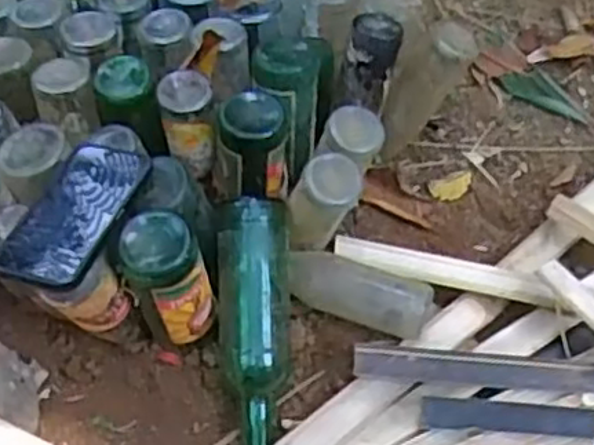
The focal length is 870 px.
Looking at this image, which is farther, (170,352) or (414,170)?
(414,170)

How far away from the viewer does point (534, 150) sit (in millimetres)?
1102

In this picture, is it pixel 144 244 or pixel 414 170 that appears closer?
pixel 144 244

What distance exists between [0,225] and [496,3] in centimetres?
81.0

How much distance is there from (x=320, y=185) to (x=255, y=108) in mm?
99

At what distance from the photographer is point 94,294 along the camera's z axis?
762 millimetres

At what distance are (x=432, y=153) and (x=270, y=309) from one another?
1.171ft

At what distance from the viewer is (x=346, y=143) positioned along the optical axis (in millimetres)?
851

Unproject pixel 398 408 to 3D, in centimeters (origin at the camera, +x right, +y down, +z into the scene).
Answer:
(10.0, 18.3, 84.9)

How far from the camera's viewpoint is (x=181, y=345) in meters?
0.865

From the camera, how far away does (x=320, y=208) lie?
829mm

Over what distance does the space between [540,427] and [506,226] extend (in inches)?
10.53

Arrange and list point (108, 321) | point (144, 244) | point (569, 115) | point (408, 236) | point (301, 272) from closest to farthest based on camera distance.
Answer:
point (144, 244) → point (108, 321) → point (301, 272) → point (408, 236) → point (569, 115)

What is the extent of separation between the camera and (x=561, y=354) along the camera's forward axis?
0.900m

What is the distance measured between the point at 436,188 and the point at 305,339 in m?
0.270

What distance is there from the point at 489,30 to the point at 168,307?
0.675 meters

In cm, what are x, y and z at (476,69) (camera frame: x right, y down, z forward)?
(24.1, -20.6, 116.7)

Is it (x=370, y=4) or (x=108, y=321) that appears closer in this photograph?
(x=108, y=321)

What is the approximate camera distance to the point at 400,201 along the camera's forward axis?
3.289 feet

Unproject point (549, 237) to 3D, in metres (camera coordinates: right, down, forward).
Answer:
(0.284, 0.017, 0.976)

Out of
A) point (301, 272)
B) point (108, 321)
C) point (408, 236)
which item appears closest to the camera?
point (108, 321)

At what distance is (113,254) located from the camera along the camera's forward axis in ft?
2.481

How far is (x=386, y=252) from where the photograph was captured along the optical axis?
3.024 ft
